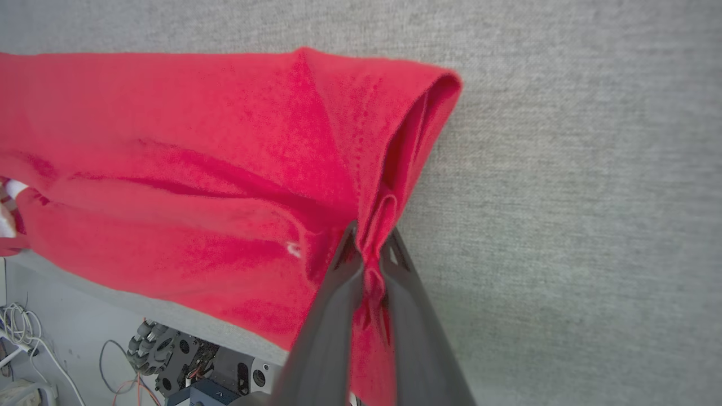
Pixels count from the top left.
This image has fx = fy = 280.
The depth of the spot at pixel (556, 187) is 89 millimeters.
Between the spot at pixel (581, 219) and the spot at pixel (194, 97), the distance is 158 millimeters.
The estimated depth of the spot at pixel (581, 219) from the camera is 88 millimeters.
The distance separating the spot at pixel (634, 384) and the spot at pixel (590, 368) is roughly 15 millimeters.
From the viewpoint of this photo, the spot at pixel (654, 291) is 84 millimeters away.
From the camera's viewpoint, the farther of the spot at pixel (634, 384) and the spot at pixel (194, 97) is the spot at pixel (194, 97).
As the crow flies, the spot at pixel (608, 325) to the spot at pixel (654, 291) is 18 millimeters.
The camera sees the spot at pixel (608, 325) at a depth of 90 millimeters.
